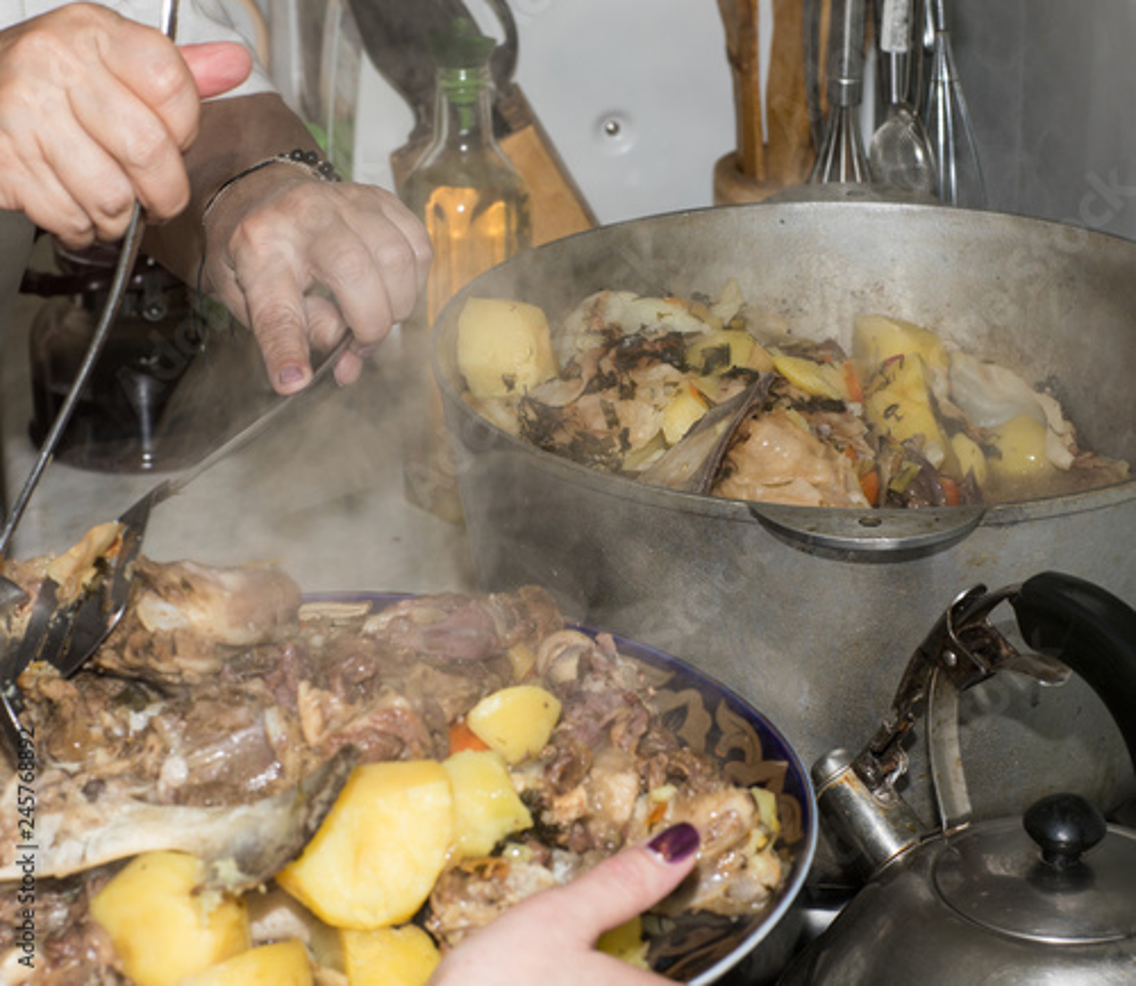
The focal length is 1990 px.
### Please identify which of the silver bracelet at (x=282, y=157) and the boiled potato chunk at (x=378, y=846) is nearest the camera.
The boiled potato chunk

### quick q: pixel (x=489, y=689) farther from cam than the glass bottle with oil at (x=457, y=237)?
No

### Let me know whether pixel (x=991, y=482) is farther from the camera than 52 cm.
Yes

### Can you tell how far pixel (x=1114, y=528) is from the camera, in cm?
79.5 cm

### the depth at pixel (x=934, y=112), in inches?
49.4 in

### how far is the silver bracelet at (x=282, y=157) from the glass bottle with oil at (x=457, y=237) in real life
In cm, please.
22.3 cm

